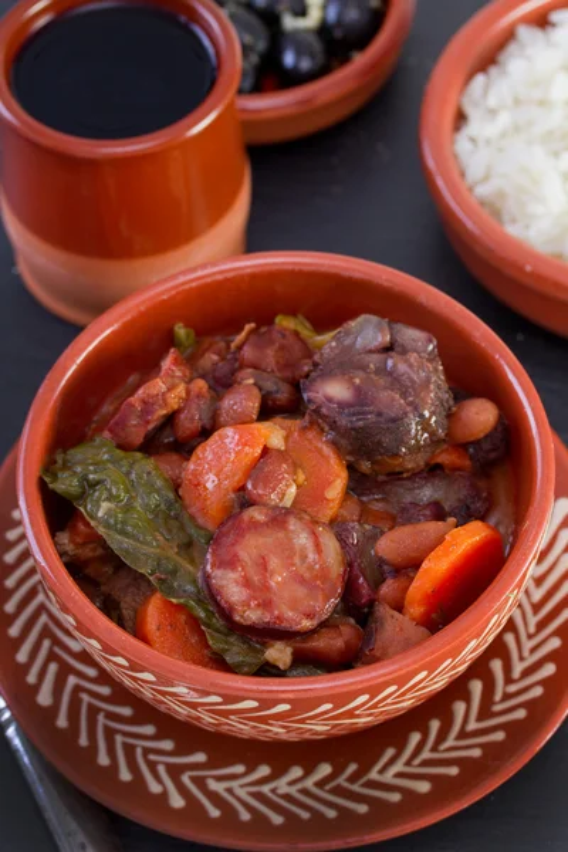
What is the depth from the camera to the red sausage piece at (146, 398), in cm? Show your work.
Opposite edges: (187, 363), (115, 444)
True span across the view ≈ 2.8 cm
Span in pixels = √((187 − 115)² + (444 − 363)²) = 108 px
Focal length ≈ 2050 px
Distance from the camera = focal length × true span / span in pixels = 2050 × 2.8 / 108 = 53.1 cm
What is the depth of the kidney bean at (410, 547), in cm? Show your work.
Opposite edges: (378, 540), (455, 527)
True span across the view ≈ 2.0 cm
Span in pixels = √((455 − 378)² + (540 − 527)²) = 78 px
Distance from the camera = focal length × true span / span in pixels = 2050 × 2.0 / 78 = 52.6 cm
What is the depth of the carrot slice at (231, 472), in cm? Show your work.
Opposite edges: (271, 423), (194, 519)
True span across the view ≈ 3.1 cm
Span in pixels = √((271 − 194)² + (519 − 423)²) = 123 px
Distance from the camera = focal length × true span / span in pixels = 2050 × 3.1 / 123 = 51.7 cm
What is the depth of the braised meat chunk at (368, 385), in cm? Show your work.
Opposite edges: (376, 316), (376, 474)
True span across the view ≈ 4.1 cm
Span in pixels = 474 − 316 = 158 px
Distance from the camera = focal length × true span / span in pixels = 2050 × 4.1 / 158 = 53.2 cm
